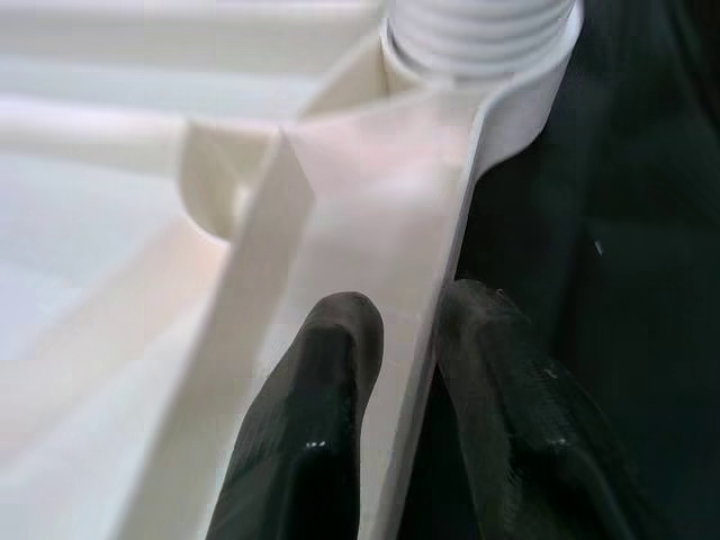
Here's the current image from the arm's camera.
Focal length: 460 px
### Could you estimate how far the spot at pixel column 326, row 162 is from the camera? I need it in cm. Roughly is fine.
approx. 15 cm

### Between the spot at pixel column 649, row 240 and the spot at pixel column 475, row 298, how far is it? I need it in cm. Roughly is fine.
approx. 7 cm

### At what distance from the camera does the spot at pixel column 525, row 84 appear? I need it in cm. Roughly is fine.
approx. 13 cm

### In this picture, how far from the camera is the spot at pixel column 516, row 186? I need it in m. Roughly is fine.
approx. 0.14 m

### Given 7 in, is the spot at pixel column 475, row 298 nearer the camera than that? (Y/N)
Y

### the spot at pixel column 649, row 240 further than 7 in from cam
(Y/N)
N

